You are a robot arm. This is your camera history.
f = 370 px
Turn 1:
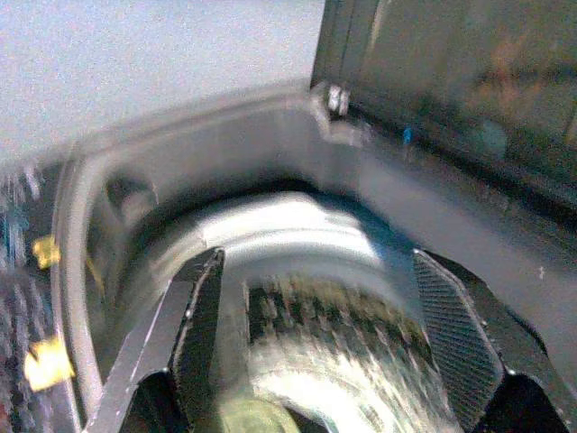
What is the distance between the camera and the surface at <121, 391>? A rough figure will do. The surface at <121, 391> appears at a camera distance of 6 centimetres.
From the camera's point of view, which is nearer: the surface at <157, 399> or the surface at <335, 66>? Of the surface at <157, 399> and the surface at <335, 66>, the shallower in depth is the surface at <157, 399>.
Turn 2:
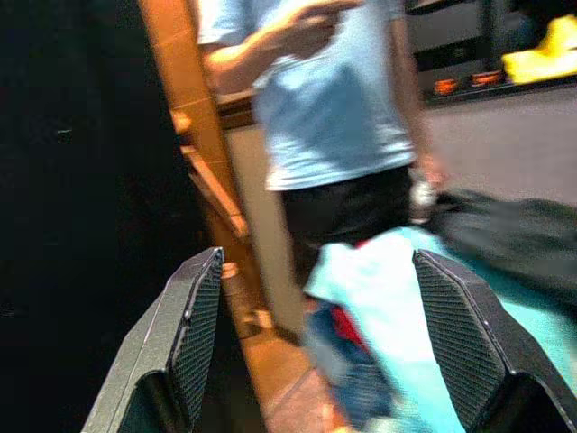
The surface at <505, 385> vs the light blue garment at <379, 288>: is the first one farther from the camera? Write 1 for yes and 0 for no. 0
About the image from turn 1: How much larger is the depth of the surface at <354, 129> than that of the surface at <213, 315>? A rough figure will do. The difference in camera distance, the surface at <354, 129> minus the surface at <213, 315>, is 34 centimetres.
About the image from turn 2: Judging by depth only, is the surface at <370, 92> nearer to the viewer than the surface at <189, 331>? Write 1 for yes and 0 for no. 0
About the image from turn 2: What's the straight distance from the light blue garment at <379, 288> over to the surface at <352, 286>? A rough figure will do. Going straight from the light blue garment at <379, 288> to the surface at <352, 286> covers 3 centimetres.
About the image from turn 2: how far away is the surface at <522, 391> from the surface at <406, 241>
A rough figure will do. From the surface at <406, 241> to the surface at <522, 391> it is 33 centimetres.
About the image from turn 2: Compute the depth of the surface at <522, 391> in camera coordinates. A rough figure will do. The surface at <522, 391> appears at a camera distance of 7 centimetres.
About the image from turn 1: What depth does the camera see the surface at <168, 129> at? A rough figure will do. The surface at <168, 129> is at a depth of 36 centimetres.
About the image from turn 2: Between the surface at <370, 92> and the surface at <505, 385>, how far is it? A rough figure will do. The surface at <505, 385> and the surface at <370, 92> are 67 centimetres apart.
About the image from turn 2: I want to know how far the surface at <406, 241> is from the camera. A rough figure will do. The camera's distance to the surface at <406, 241> comes out to 39 centimetres.
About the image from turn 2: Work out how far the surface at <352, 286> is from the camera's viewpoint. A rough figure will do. The surface at <352, 286> is at a depth of 37 centimetres.
